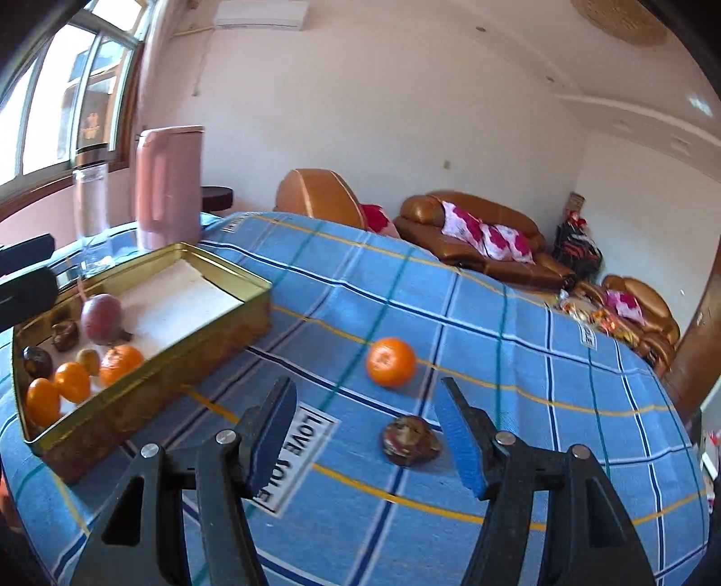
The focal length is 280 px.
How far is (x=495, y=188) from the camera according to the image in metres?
2.792

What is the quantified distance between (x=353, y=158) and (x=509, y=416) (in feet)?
8.327

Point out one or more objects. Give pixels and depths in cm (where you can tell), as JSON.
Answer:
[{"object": "shallow gold metal tin", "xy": [211, 310]}, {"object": "blue plaid cloth", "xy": [517, 342], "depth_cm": 31.7}, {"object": "brown mottled fruit", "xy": [410, 440], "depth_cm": 17.8}]

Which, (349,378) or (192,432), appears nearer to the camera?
(192,432)

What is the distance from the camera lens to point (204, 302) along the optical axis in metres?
0.291

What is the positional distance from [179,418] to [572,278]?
3.655m

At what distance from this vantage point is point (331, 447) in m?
0.186

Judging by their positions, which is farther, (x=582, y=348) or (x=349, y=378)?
(x=582, y=348)

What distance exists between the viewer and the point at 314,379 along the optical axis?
24.3cm

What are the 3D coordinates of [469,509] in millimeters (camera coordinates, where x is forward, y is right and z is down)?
(152, 77, 144)

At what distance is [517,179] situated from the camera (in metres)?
2.791

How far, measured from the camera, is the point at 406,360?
9.35 inches

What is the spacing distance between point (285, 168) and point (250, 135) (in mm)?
452

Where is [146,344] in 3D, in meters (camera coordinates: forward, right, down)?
(0.214, -0.219, 0.034)

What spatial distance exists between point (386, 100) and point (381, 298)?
253.8 cm

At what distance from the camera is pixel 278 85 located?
169.1 cm

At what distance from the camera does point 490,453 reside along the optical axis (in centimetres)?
6.7

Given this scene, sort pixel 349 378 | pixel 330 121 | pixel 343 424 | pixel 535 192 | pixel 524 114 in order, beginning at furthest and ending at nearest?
1. pixel 535 192
2. pixel 524 114
3. pixel 330 121
4. pixel 349 378
5. pixel 343 424
